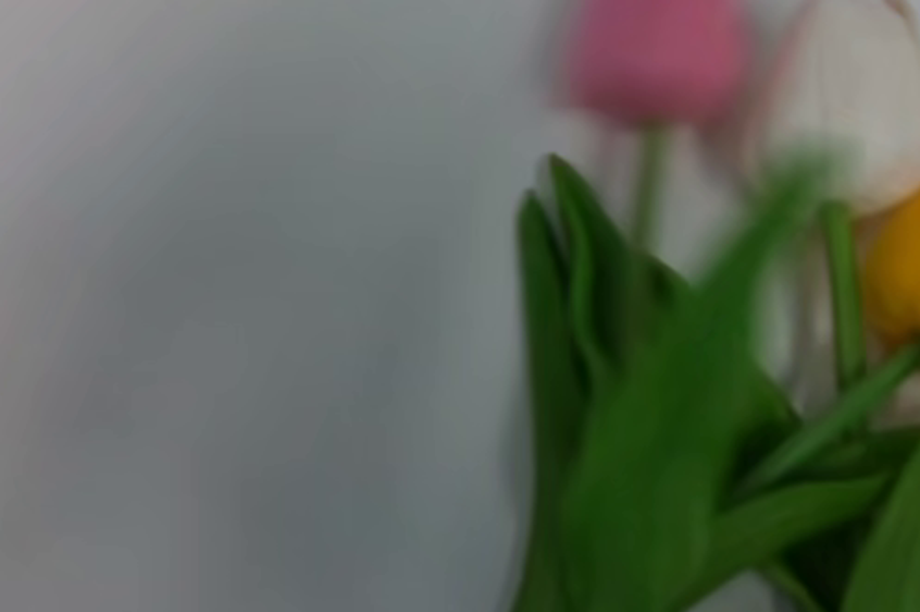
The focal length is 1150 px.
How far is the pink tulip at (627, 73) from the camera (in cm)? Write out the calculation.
Actual size ≈ 3.7 cm
Endpoints: (567, 57), (732, 101)
Size in pixels = √((732 − 567)² + (101 − 57)²) = 171 px
Distance = focal length × actual size / size in pixels = 1150 × 3.7 / 171 = 24.9 cm
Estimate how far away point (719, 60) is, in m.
0.249
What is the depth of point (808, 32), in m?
0.242
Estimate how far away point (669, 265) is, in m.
0.251
